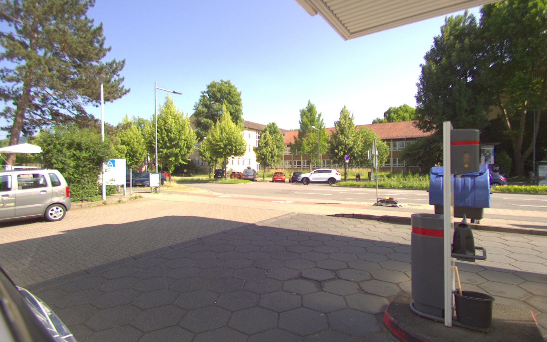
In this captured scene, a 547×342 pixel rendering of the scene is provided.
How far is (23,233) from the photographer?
23.4 feet

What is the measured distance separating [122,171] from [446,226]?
14614mm

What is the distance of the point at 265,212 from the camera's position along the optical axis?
9506 mm

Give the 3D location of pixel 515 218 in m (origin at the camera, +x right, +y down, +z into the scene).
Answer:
(7.61, 1.44, 8.79)

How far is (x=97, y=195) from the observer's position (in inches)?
517

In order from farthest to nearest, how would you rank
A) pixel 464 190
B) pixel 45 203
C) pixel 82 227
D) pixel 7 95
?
pixel 7 95, pixel 45 203, pixel 82 227, pixel 464 190

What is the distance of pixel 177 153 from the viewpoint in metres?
26.5

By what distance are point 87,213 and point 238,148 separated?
23.2m

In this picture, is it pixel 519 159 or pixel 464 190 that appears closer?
pixel 464 190

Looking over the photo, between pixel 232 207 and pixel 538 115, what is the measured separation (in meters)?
37.8

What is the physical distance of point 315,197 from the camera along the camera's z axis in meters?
17.8

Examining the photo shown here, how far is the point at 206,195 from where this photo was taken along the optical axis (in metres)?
17.7

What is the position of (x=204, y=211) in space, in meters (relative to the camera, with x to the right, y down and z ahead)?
(-2.29, 1.42, 10.02)

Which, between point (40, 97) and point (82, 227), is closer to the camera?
point (82, 227)

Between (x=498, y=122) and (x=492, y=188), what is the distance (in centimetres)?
4011

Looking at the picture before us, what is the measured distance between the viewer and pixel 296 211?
31.5 feet

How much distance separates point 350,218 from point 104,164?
445 inches

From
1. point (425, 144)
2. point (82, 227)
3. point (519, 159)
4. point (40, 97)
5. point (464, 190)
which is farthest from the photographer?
point (425, 144)

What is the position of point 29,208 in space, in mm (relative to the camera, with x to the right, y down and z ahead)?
(-7118, 1106, 8431)

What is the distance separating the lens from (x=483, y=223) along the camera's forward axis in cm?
717

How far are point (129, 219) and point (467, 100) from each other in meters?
38.9

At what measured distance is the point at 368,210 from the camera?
10282 millimetres

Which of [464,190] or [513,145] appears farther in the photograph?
[513,145]
